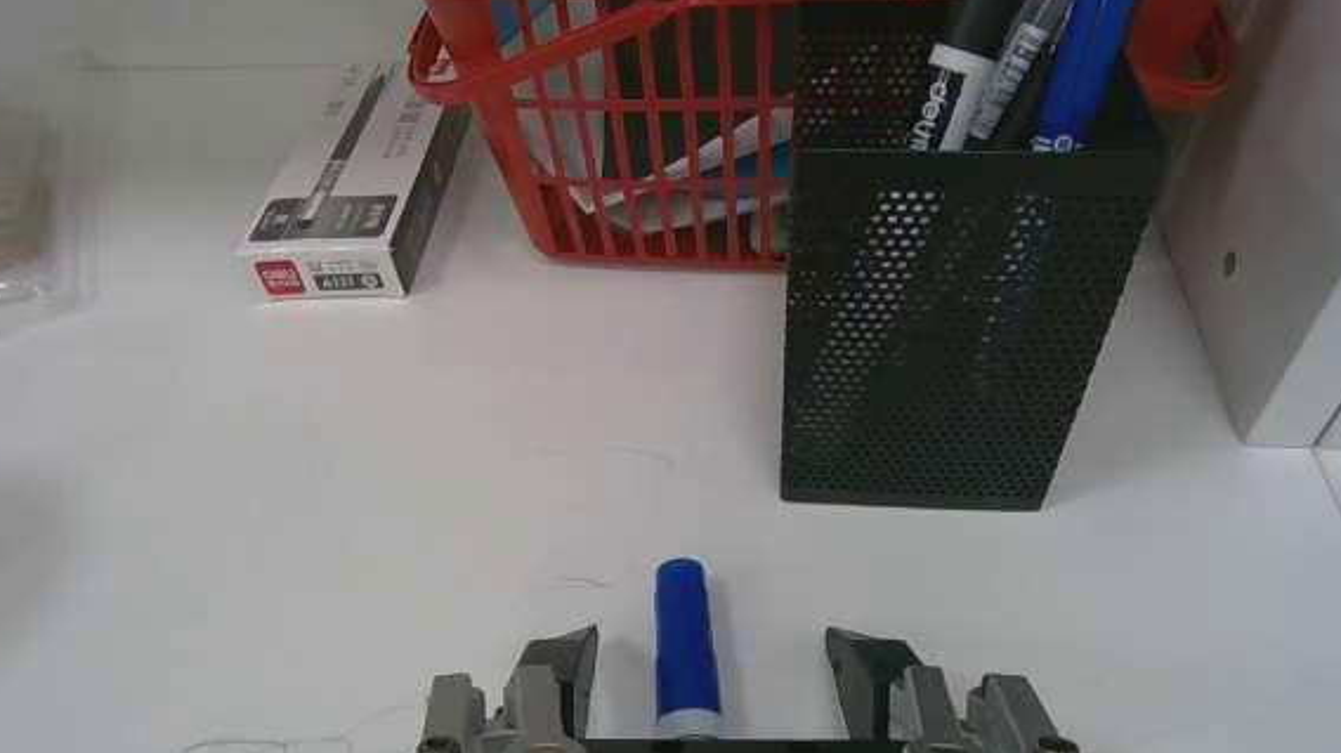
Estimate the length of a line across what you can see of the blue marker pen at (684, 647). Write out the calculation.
Actual size ≈ 1.4 cm
Edges: (654, 650), (713, 645)
Size in pixels = √((713 - 654)² + (650 - 645)²) = 59 px
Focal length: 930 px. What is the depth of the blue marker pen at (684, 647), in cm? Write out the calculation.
Distance = focal length · actual size / size in pixels = 930 · 1.4 / 59 = 22.1 cm
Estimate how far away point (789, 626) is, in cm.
23.5
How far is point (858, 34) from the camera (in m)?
0.233
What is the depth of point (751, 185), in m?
0.299
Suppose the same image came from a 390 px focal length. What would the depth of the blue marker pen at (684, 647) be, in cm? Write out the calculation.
Distance = focal length · actual size / size in pixels = 390 · 1.4 / 59 = 9.3 cm
